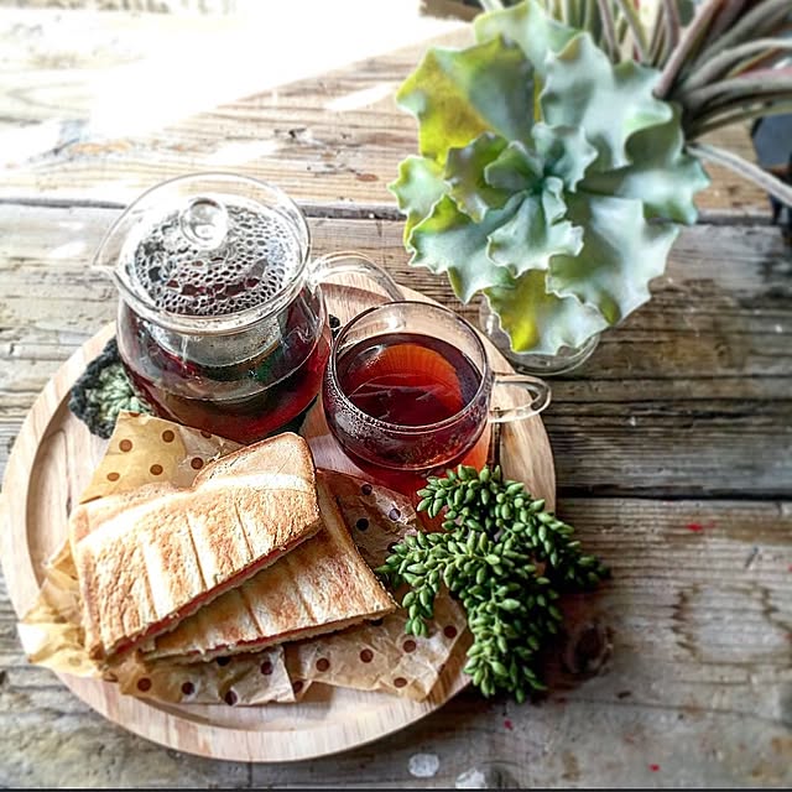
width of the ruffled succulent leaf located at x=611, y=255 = 52 mm
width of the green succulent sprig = 79 mm
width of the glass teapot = 122 mm
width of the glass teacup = 103 mm
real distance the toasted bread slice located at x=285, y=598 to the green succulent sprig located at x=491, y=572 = 91 mm
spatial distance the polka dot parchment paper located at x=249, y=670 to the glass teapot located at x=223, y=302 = 162 mm
